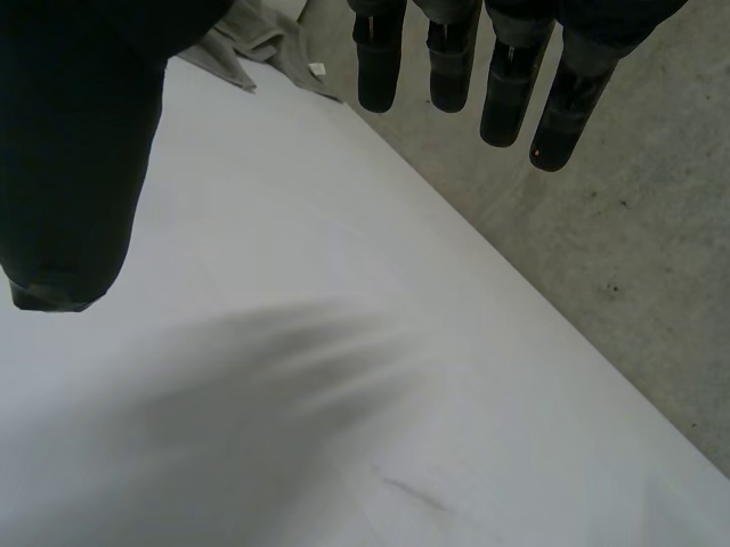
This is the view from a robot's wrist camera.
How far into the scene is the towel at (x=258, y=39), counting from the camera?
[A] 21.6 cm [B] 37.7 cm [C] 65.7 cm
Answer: C
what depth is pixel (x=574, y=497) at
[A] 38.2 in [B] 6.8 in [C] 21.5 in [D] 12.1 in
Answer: D
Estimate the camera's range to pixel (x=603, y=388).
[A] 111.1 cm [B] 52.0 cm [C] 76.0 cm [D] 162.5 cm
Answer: B
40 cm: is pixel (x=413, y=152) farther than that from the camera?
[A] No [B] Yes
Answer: B
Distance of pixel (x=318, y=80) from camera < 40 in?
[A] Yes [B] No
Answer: A
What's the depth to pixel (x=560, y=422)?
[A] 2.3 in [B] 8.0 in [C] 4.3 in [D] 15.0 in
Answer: D
